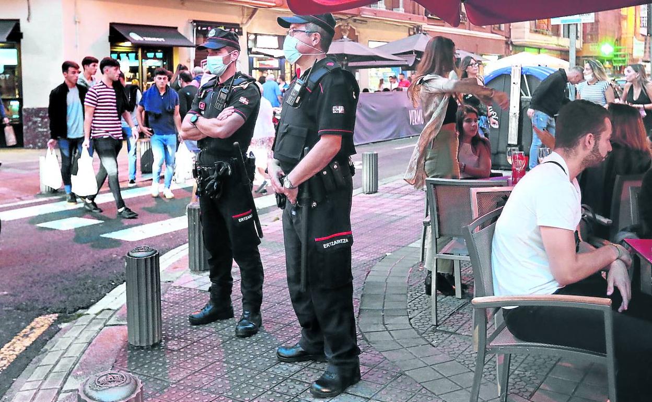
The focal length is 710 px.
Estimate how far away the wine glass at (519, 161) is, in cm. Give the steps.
Endpoints: (519, 150), (519, 170)
True size: about 14.2 cm
Size in the image = 170 - 150 = 20 px
Distance from the camera = focal length * true size / size in the image = 710 * 14.2 / 20 = 504.1 cm
